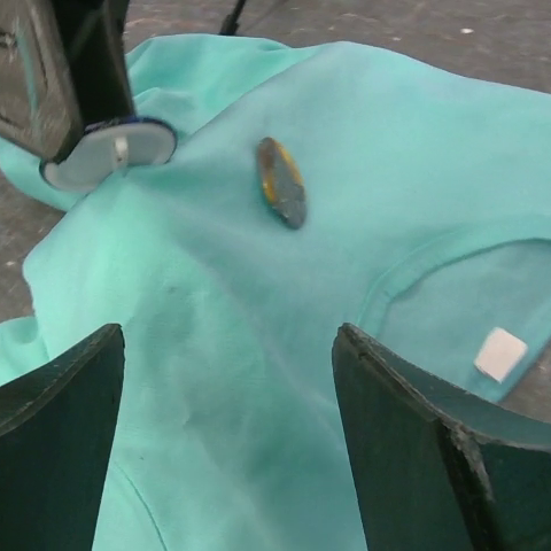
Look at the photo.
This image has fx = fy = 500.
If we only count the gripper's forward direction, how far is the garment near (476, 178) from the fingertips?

146 mm

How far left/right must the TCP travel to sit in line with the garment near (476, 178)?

Right 145 mm

